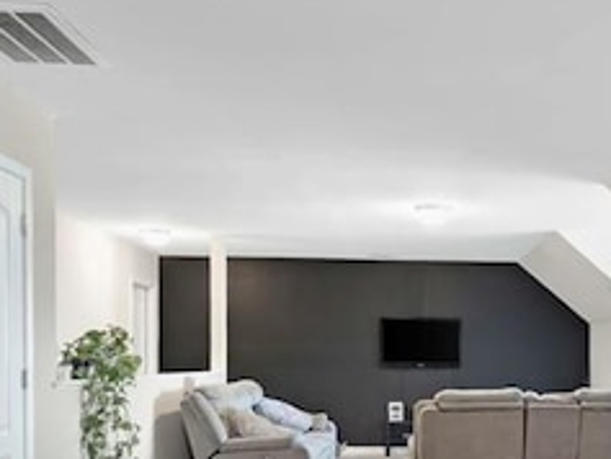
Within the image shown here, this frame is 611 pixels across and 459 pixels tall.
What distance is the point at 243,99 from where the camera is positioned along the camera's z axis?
3.91 m

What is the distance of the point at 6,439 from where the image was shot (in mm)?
3714

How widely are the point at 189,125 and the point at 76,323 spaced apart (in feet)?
10.2

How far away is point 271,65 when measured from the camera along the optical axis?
348 cm

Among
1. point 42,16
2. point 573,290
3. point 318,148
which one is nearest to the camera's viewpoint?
point 42,16

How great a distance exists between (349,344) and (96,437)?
5071mm

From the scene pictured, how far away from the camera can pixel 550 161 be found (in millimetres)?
4806

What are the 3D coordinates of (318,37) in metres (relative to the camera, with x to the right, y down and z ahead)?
(0.07, -0.69, 3.18)

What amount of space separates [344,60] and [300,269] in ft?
21.1

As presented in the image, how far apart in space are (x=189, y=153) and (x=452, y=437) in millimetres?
2290

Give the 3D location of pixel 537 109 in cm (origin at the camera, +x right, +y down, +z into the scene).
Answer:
(111, -57, 387)

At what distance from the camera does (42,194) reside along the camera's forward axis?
13.9 feet

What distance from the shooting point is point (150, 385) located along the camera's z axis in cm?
626

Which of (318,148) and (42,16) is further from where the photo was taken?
(318,148)

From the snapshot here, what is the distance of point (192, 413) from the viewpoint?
625 cm

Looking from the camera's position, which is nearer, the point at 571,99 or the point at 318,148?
the point at 571,99

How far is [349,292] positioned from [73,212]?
3.71 m

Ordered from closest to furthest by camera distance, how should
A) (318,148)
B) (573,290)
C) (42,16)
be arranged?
(42,16), (318,148), (573,290)

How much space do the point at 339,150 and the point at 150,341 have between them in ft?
15.8

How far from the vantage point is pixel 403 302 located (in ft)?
31.3

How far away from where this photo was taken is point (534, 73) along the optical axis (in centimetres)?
342

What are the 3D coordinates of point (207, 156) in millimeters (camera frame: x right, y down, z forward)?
(-525, -397, 4983)

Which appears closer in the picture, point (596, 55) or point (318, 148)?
point (596, 55)
